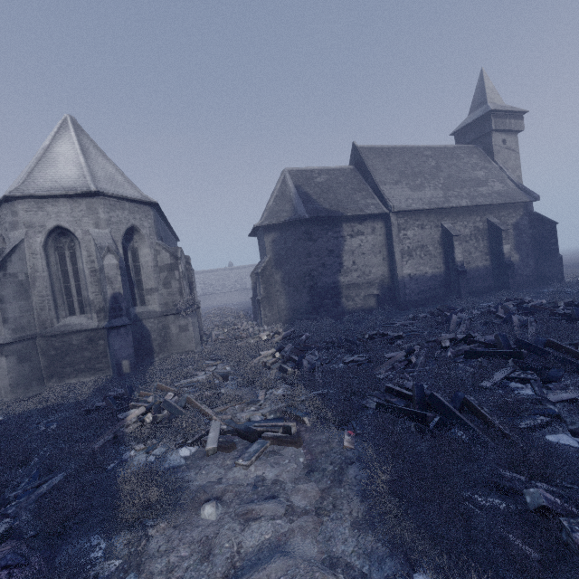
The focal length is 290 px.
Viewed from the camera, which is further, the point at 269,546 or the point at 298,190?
the point at 298,190

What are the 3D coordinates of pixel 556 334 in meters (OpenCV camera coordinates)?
(8.13, 1.36, 8.80)

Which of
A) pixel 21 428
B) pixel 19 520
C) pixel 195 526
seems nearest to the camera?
pixel 195 526

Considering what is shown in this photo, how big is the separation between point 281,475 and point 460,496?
249 centimetres

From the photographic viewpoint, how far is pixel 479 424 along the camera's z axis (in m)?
4.84

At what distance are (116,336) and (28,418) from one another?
335 cm

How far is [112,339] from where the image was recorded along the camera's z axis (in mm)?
10625

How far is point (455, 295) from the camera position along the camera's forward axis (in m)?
20.8

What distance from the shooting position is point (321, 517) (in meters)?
3.70

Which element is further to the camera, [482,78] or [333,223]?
[482,78]

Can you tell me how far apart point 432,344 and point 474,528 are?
6.76 metres

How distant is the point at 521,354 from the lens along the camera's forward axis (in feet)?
23.5

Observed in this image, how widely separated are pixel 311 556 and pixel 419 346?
7250 mm

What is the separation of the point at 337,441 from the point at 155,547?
3.08m

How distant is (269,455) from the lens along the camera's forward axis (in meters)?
5.18

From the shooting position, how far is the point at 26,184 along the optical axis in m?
11.1

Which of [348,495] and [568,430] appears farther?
[568,430]

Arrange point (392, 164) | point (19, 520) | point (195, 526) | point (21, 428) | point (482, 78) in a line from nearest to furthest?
point (195, 526)
point (19, 520)
point (21, 428)
point (392, 164)
point (482, 78)

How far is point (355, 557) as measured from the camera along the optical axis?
3096mm

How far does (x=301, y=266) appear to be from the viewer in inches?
769

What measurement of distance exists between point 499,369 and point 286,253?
1453cm

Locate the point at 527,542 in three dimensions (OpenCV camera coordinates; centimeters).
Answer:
(214, 227, 260)

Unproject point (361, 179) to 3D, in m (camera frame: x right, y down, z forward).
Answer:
(5.63, -8.60, 22.66)
